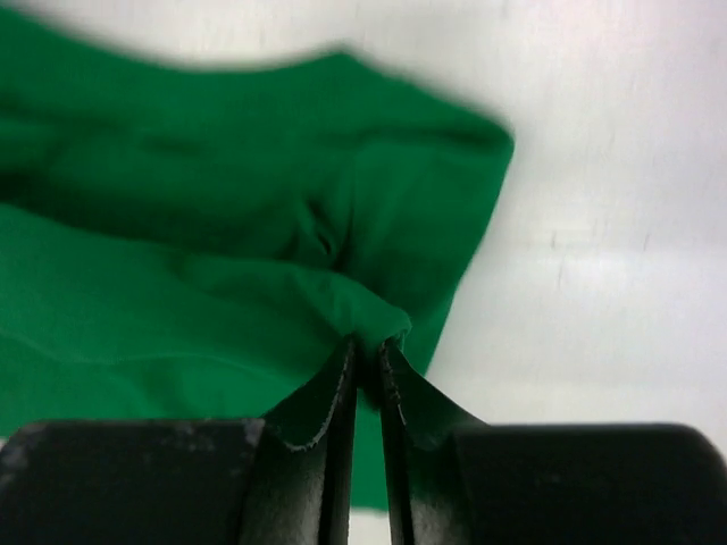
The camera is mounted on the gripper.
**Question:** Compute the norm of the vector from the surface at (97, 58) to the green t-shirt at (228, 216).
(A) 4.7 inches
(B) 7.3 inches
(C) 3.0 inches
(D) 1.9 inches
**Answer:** C

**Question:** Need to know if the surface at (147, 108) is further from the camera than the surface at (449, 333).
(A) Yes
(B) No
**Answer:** B

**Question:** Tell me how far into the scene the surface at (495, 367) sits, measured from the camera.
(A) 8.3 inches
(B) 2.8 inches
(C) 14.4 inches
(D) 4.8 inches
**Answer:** A

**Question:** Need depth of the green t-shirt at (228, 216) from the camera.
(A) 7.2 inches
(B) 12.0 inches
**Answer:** A

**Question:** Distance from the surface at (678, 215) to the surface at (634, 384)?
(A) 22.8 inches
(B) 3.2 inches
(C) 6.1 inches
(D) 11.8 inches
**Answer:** B

